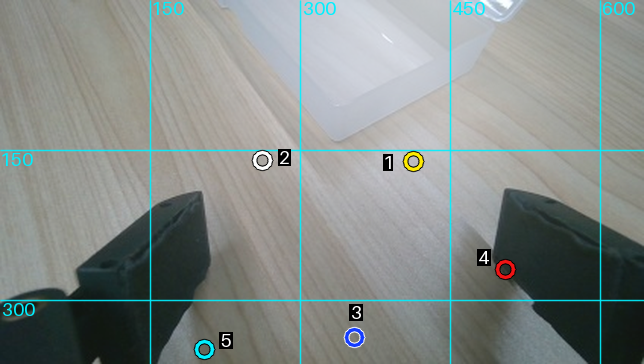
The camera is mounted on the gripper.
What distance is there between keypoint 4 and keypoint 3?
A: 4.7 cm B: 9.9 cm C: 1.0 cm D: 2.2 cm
A
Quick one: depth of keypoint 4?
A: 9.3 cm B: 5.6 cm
A
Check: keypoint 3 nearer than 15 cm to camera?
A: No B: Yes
B
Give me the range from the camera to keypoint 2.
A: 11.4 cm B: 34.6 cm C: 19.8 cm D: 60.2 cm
A
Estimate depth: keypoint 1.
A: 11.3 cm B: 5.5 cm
A
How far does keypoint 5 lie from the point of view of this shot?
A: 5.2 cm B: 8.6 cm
B
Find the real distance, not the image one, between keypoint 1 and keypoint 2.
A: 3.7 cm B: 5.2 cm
B
